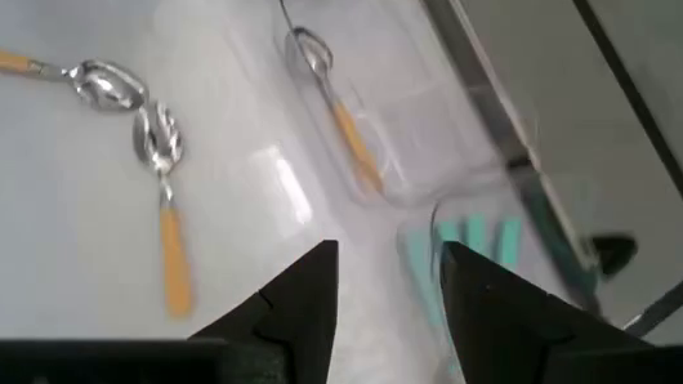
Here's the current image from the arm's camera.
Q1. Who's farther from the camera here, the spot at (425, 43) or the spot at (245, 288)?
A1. The spot at (425, 43).

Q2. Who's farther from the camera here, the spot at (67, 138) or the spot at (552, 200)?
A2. The spot at (552, 200).

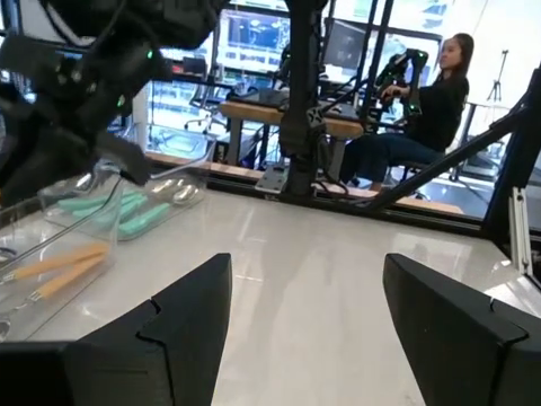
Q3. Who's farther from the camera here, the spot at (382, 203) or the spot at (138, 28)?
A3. The spot at (382, 203).

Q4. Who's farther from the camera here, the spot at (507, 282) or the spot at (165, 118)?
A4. The spot at (165, 118).

